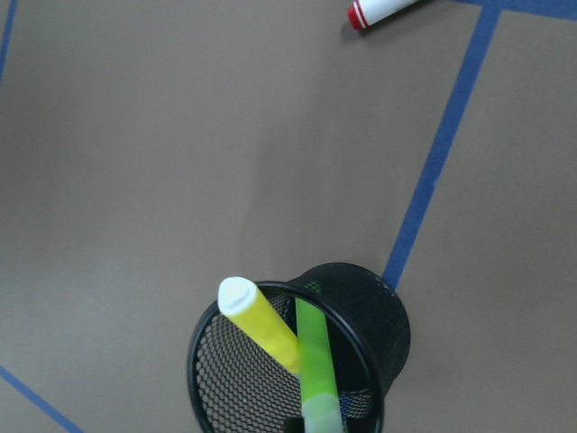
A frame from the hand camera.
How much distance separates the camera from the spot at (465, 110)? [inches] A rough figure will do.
Somewhere near 10 inches.
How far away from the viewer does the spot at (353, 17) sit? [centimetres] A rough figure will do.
The camera is 26 centimetres from the spot at (353, 17).
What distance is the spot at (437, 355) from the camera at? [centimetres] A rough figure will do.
26 centimetres from the camera.
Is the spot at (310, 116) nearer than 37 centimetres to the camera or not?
Yes
